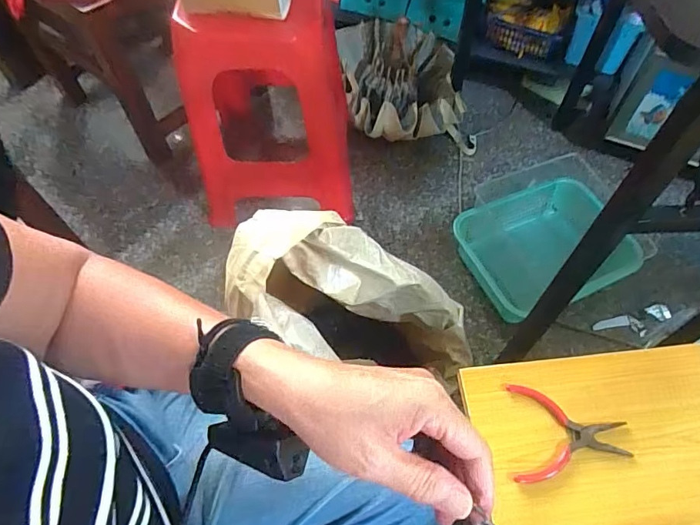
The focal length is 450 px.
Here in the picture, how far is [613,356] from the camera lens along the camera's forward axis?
44.4 cm

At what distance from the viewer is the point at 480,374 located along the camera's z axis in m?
0.436

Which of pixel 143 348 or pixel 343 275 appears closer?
pixel 143 348

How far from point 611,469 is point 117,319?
1.389 ft

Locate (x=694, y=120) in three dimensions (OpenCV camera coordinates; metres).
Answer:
(0.314, -0.129, 0.395)

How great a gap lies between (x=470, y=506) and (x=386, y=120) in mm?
1073

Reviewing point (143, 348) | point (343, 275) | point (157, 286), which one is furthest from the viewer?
point (343, 275)

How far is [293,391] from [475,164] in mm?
1148

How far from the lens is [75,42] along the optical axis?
1156 mm

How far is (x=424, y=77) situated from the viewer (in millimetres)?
1287

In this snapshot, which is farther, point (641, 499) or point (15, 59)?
point (15, 59)

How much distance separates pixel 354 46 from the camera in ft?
4.278

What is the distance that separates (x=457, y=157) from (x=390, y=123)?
0.735 ft

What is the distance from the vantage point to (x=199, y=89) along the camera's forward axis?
947mm

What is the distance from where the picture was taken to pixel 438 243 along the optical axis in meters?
1.138

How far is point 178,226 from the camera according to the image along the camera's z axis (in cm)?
117.2

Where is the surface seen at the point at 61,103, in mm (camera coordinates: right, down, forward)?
(-851, -467, 1467)

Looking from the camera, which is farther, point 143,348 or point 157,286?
point 157,286

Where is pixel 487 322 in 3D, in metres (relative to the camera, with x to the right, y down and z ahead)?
(0.320, 0.139, 1.020)

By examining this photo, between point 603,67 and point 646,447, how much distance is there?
3.849ft

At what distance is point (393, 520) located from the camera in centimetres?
41.4

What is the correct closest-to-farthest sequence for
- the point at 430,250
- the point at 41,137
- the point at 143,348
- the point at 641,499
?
the point at 143,348 < the point at 641,499 < the point at 430,250 < the point at 41,137

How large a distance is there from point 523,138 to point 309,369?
124.9 cm
